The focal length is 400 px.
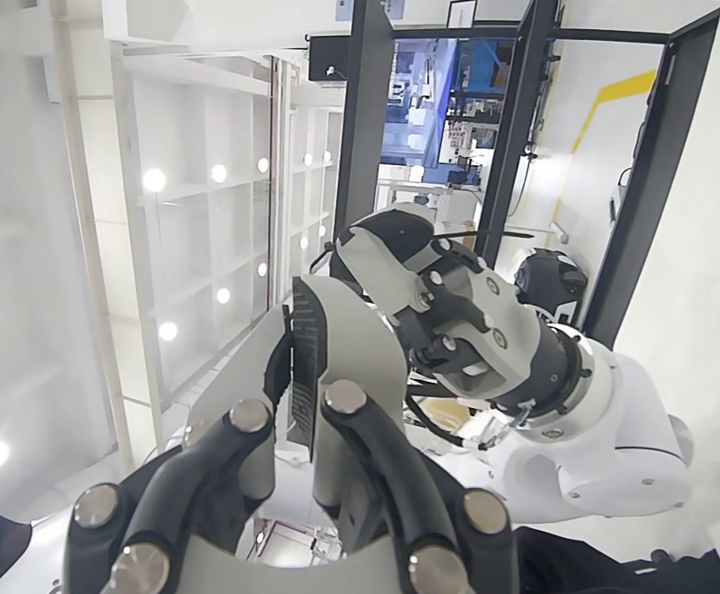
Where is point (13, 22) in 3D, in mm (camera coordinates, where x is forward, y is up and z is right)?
(2167, 1798, -2253)

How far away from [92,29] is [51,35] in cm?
28.3

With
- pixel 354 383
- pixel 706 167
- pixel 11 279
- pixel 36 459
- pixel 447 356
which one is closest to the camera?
pixel 354 383

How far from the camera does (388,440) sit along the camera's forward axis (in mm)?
79

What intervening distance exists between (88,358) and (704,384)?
3.715 m

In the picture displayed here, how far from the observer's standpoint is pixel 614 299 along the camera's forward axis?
106.8 cm

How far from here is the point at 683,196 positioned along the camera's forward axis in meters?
0.454

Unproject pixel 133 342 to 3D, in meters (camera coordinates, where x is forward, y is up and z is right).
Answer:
(2.956, -0.375, -1.766)

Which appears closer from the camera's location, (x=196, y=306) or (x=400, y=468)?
(x=400, y=468)

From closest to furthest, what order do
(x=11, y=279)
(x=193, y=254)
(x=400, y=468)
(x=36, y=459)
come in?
(x=400, y=468)
(x=11, y=279)
(x=36, y=459)
(x=193, y=254)

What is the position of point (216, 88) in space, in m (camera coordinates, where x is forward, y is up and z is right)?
(3.757, 2.073, -1.434)

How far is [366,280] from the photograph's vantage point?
0.727 feet

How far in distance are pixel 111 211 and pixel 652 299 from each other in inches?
124.59

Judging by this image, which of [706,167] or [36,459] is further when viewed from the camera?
[36,459]

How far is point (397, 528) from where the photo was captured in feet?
0.219

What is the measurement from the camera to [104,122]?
257.6 centimetres

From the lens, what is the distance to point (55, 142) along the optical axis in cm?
257.0

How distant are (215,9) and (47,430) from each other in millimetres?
3699

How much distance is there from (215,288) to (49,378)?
69.22 inches

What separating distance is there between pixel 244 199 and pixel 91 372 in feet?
7.734

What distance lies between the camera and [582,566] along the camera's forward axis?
0.951 metres

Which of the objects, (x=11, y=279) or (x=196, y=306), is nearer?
(x=11, y=279)

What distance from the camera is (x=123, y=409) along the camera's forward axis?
3123 millimetres
